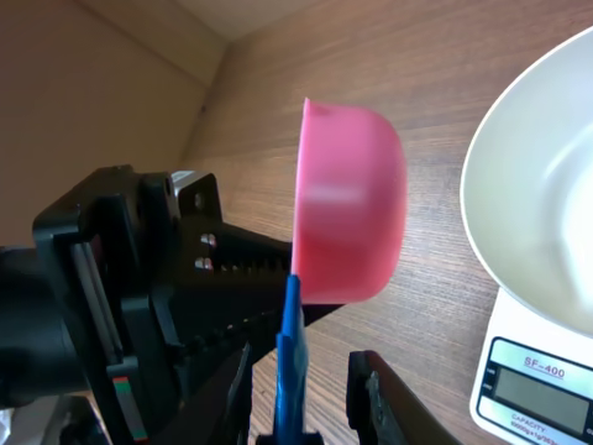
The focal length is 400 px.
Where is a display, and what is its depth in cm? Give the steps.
Pixel: (523, 391)
Opposite edges: (535, 413), (548, 384)
Span in pixels = sqrt((548 - 535)^2 + (413 - 384)^2) = 32 px
True span: about 1.9 cm
Distance from the camera = focal length * true span / span in pixels = 400 * 1.9 / 32 = 23.8 cm
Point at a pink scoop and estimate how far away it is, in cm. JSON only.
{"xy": [350, 214], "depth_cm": 12.1}
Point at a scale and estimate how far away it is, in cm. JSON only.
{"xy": [570, 388], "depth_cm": 23.4}
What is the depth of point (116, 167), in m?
0.16
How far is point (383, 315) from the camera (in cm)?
36.7
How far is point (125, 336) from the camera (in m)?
0.13
